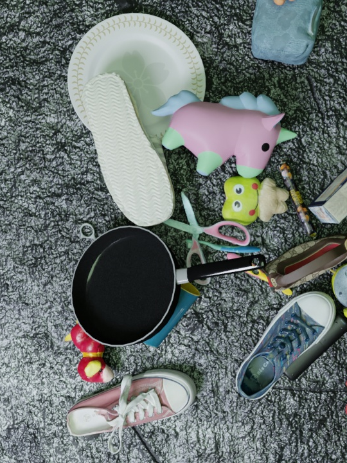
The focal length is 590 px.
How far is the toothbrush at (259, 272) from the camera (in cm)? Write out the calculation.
Edge pixels: (227, 253), (291, 295)
Physical span across the line of sight: about 13.7 cm
Span in pixels = sqrt((291 - 227)^2 + (295 - 253)^2) = 77 px
Distance from the camera = focal length * physical span / span in pixels = 590 * 13.7 / 77 = 105.0 cm
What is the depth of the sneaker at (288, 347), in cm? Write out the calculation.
Edge pixels: (329, 296), (237, 389)
Physical span across the line of sight: about 22.7 cm
Span in pixels = sqrt((329 - 237)^2 + (389 - 296)^2) = 131 px
Distance from the camera = focal length * physical span / span in pixels = 590 * 22.7 / 131 = 102.2 cm
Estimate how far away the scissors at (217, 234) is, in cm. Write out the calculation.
Edge pixels: (184, 208), (260, 250)
Physical span across the line of sight: about 15.4 cm
Span in pixels = sqrt((260 - 184)^2 + (250 - 208)^2) = 87 px
Distance from the camera = focal length * physical span / span in pixels = 590 * 15.4 / 87 = 104.4 cm
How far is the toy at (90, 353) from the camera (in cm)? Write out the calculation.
Edge pixels: (76, 324), (101, 382)
Physical span across the line of sight: about 11.3 cm
Span in pixels = sqrt((101 - 76)^2 + (382 - 324)^2) = 63 px
Distance from the camera = focal length * physical span / span in pixels = 590 * 11.3 / 63 = 105.8 cm
